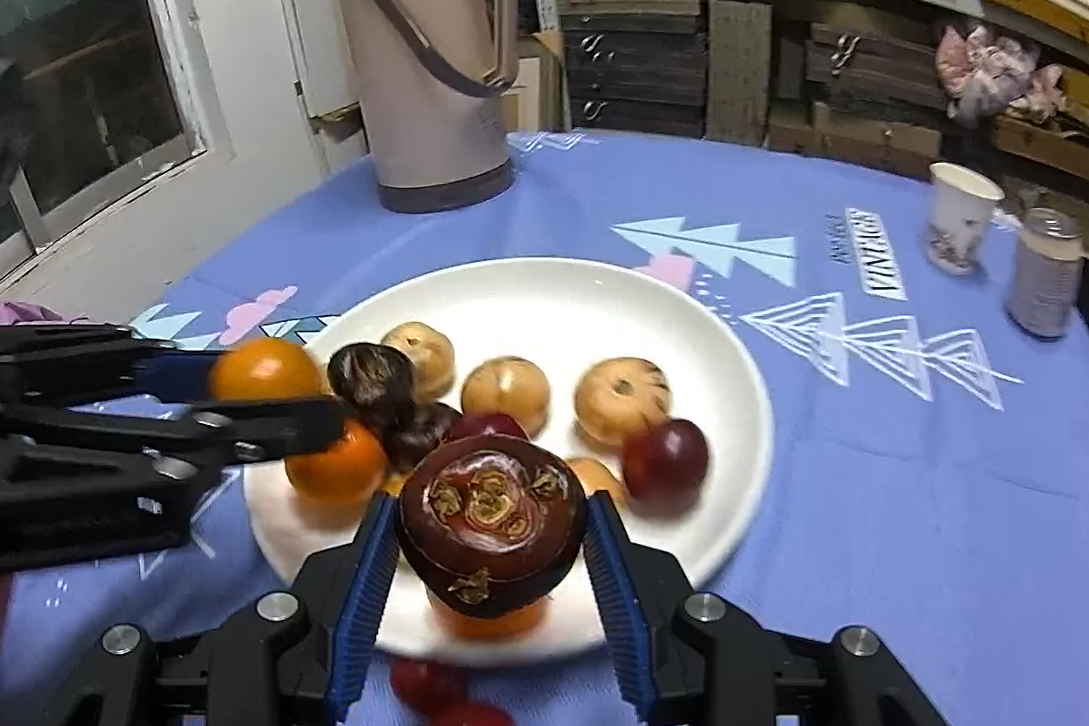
- Who is nearer to the camera, the blue cloth at (x=933, y=498) or the dark brown mangosteen at (x=489, y=541)?
= dark brown mangosteen
- I'm about to grab the dark brown mangosteen at (x=489, y=541). How wide is it, in inches? Leave out the unit.
= 1.6
